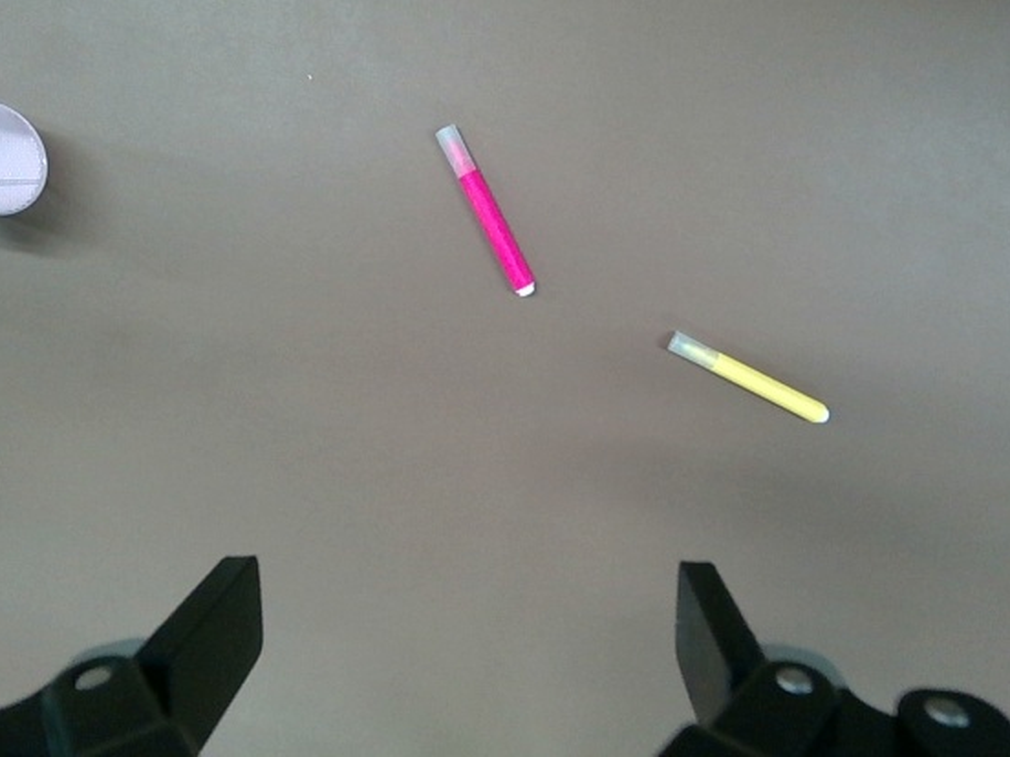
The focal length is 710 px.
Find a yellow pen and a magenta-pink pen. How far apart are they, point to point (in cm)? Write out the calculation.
Yellow pen: pixel (685, 346), depth: about 52.8 cm
Magenta-pink pen: pixel (449, 136), depth: about 50.4 cm
Difference across the image: about 23.0 cm
Depth difference = 52.8 - 50.4 = 2.4 cm
Distance = sqrt(difference across the image^2 + depth difference^2) = sqrt(23.0^2 + 2.4^2) = 23.1 cm
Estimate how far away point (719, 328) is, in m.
0.531
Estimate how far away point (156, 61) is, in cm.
50.6
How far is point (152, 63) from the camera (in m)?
0.506
